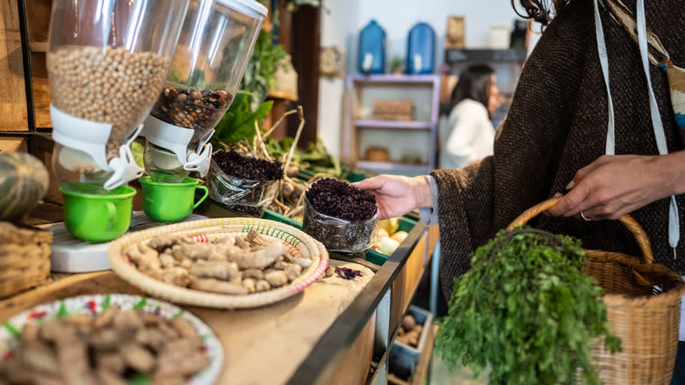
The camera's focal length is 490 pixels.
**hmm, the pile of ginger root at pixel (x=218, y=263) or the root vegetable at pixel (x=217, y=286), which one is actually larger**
The pile of ginger root.

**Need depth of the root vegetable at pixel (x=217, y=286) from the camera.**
64.5 cm.

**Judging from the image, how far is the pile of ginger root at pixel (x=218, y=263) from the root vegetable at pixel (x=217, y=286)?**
4.3 cm.

